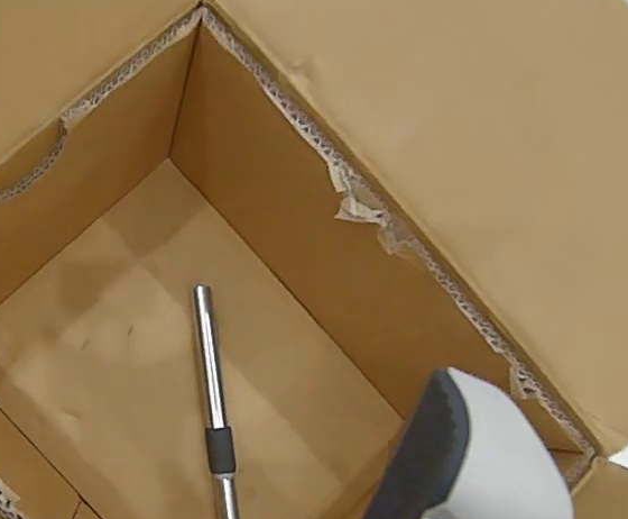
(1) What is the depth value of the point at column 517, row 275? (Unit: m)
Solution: 0.272 m
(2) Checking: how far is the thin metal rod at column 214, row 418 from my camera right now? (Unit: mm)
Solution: 362 mm
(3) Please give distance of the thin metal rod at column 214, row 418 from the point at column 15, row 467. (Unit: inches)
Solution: 5.6 in
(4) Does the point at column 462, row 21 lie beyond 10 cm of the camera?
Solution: yes
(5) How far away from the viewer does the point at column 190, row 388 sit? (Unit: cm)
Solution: 37.4 cm
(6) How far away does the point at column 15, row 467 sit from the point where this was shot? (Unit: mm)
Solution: 253 mm
